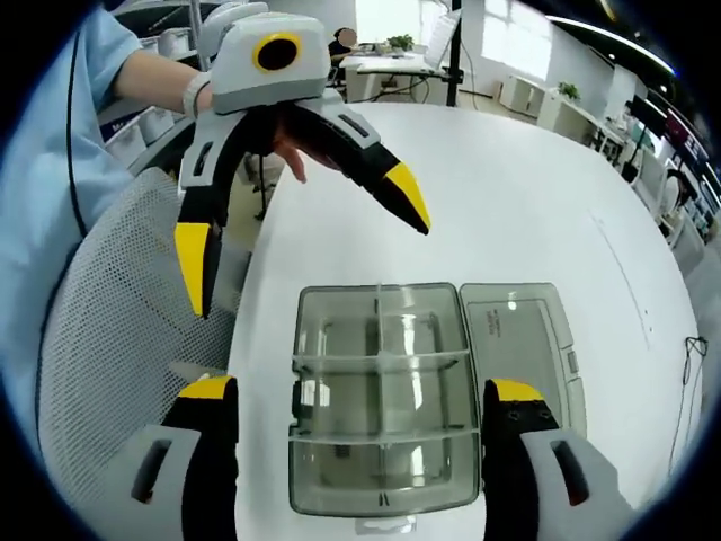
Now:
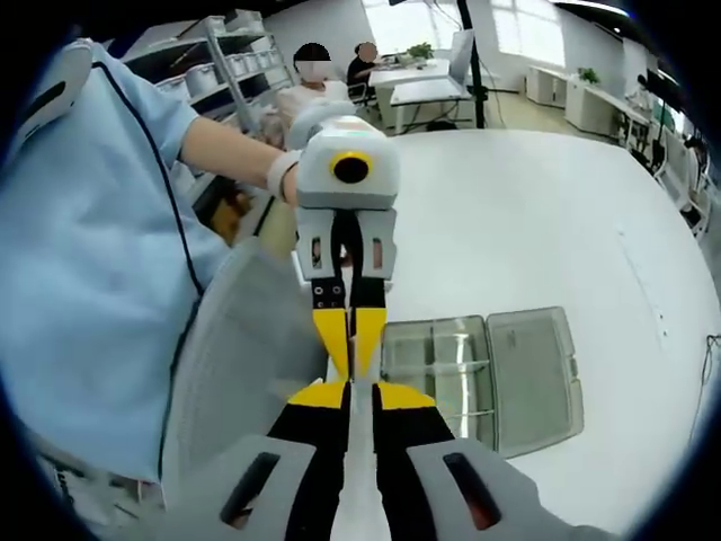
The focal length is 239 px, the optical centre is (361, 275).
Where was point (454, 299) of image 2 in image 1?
[409, 266]
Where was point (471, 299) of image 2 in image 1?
[432, 267]
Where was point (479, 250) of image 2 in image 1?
[442, 212]
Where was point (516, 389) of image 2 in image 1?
hidden
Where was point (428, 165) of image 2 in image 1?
[387, 127]
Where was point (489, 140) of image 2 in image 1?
[458, 116]
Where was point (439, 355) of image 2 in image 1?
[387, 342]
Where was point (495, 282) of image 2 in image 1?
[463, 250]
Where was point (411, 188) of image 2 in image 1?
hidden
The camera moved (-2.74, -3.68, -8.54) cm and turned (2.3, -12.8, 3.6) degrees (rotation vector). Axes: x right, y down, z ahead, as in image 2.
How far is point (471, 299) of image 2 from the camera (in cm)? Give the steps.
Match in image 1: (432, 267)
Lens distortion: too large to triangulate
Depth by eye ≈ 29.7 cm
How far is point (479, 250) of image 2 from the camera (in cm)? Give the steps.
Match in image 1: (442, 212)
Lens distortion: too large to triangulate
Depth by eye ≈ 33.7 cm
